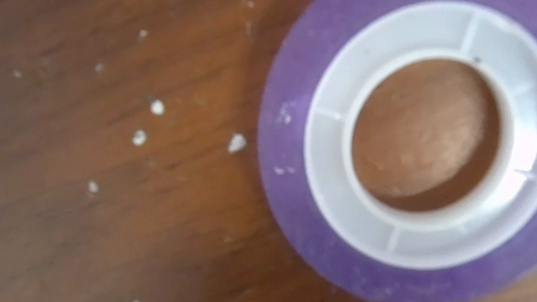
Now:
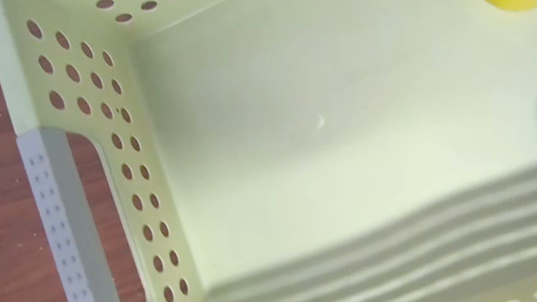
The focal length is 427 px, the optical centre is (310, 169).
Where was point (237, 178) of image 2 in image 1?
out of view
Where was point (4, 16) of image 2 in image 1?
out of view
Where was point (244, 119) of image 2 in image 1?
out of view
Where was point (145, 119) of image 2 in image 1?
out of view
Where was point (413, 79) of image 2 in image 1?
out of view
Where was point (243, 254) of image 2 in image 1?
out of view
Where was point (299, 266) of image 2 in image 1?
out of view
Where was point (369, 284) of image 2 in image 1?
out of view
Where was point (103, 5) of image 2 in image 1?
out of view
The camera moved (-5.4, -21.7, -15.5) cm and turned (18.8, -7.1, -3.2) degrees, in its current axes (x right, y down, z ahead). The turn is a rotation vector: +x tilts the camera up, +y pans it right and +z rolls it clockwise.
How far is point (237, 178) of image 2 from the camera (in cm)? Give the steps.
Match in image 1: out of view, so can't triangulate
Depth by eye ≈ 23.6 cm
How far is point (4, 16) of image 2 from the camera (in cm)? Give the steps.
Match in image 1: out of view, so can't triangulate
Depth by eye ≈ 16.6 cm
